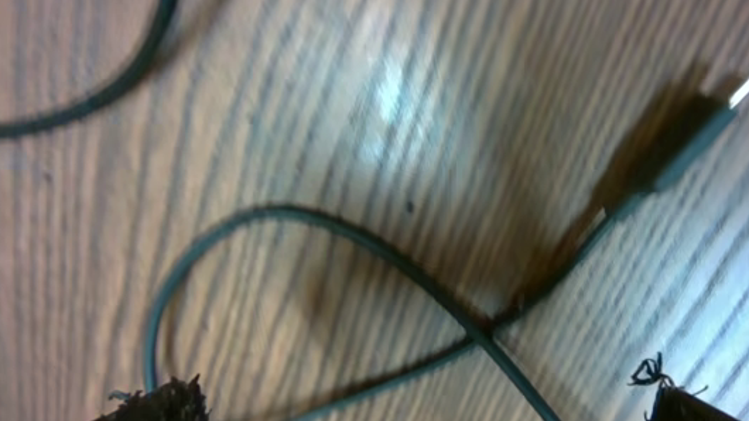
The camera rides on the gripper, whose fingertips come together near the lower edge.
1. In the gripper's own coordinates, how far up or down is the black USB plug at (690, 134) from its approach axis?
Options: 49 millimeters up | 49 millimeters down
49 millimeters up
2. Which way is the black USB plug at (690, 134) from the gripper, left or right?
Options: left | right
right
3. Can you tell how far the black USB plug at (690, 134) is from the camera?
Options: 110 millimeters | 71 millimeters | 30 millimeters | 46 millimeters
110 millimeters
